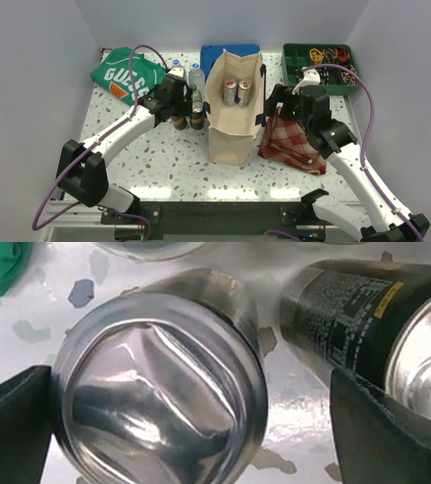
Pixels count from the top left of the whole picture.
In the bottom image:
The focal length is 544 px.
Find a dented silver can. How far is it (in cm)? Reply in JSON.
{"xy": [160, 409], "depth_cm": 12.6}
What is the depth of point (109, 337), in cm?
12.8
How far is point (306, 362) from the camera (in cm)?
23.4
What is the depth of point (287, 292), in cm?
26.7
